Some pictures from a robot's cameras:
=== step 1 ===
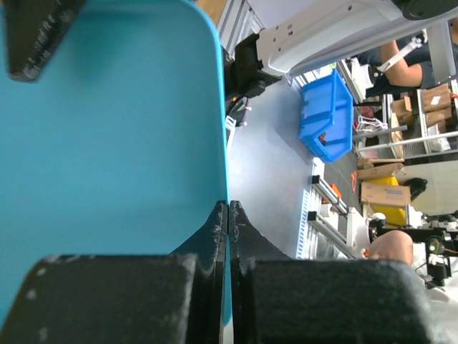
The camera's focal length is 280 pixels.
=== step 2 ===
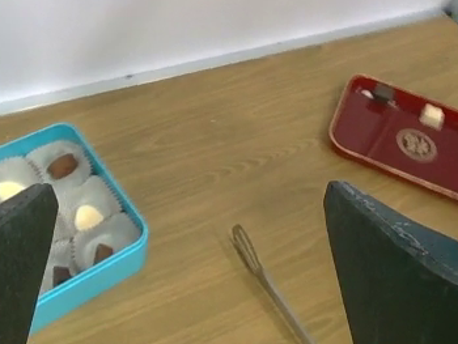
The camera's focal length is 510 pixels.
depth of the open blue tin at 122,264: 510mm
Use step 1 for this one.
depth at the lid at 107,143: 154mm
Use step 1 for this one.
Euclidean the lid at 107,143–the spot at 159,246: 64mm
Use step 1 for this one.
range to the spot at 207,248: 86mm
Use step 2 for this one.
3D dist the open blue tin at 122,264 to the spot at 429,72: 599mm
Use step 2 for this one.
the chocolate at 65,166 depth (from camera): 580mm
